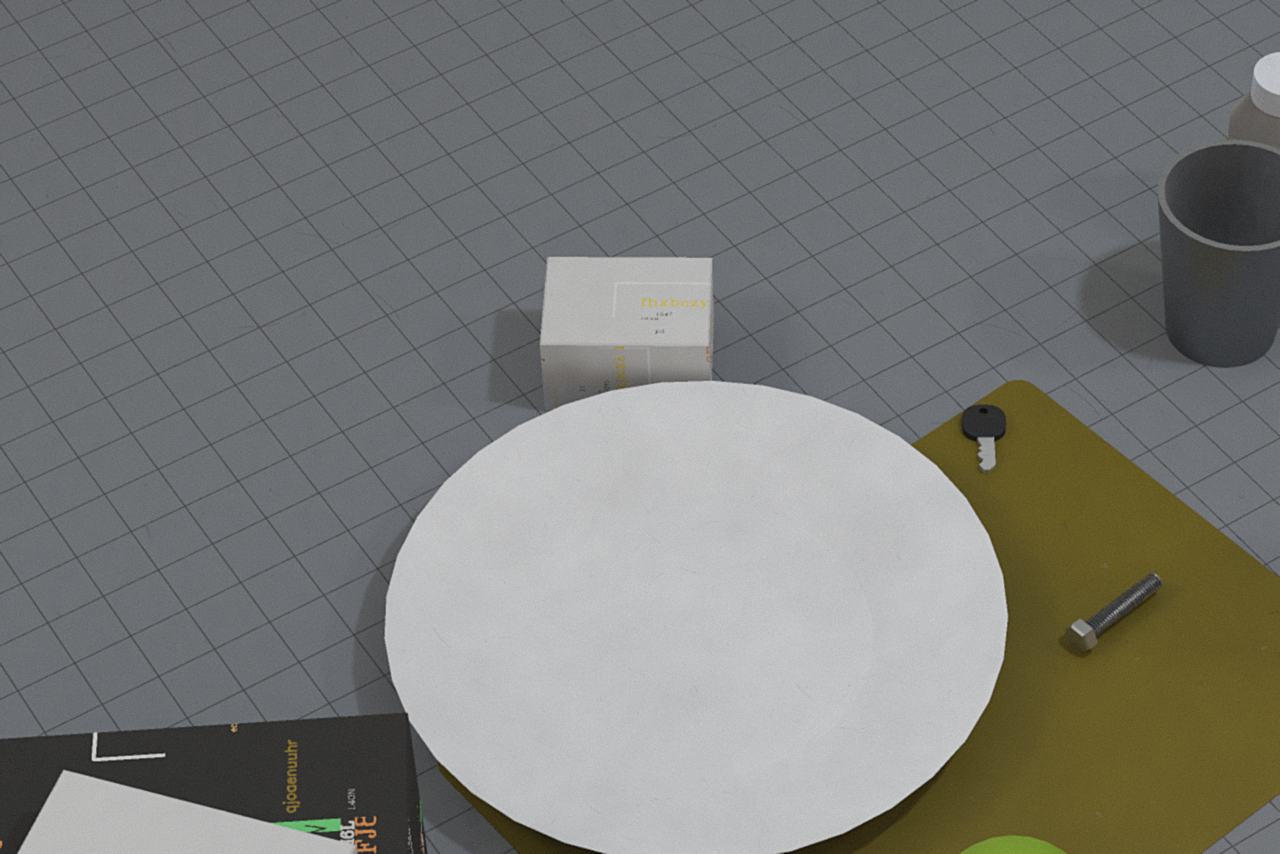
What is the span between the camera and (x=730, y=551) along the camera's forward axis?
139.1 centimetres

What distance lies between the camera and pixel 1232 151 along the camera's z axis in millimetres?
1441

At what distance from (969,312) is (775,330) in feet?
0.294

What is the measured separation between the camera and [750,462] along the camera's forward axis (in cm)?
141.7

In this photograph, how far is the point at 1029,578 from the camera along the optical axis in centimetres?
138.1

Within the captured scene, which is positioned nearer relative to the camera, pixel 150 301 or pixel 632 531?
pixel 632 531

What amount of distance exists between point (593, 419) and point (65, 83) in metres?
0.370

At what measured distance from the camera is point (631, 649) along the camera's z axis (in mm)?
1356

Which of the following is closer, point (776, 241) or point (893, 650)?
point (893, 650)

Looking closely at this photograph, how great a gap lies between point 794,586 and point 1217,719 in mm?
185

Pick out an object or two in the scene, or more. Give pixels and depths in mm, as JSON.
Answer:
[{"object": "box", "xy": [624, 324], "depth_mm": 1431}, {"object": "bolt", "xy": [1111, 613], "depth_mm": 1355}]

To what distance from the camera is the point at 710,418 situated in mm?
1426

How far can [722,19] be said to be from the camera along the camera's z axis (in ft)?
5.368

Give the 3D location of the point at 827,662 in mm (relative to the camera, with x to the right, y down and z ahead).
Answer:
(78, 98, 1348)

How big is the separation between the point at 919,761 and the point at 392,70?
0.508m

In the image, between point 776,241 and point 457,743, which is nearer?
point 457,743

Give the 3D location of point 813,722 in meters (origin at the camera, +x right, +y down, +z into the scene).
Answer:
(0.071, 0.121, 1.327)

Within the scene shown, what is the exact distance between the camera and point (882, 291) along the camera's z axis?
1.501m
